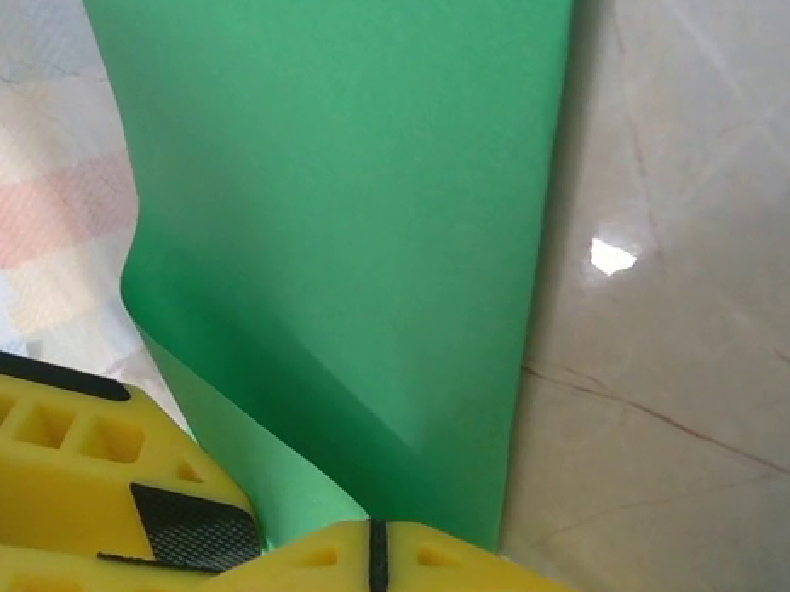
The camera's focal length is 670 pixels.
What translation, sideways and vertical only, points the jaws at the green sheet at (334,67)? left: 6 millimeters, then up: 63 millimeters
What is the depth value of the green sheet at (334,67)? 77 millimeters
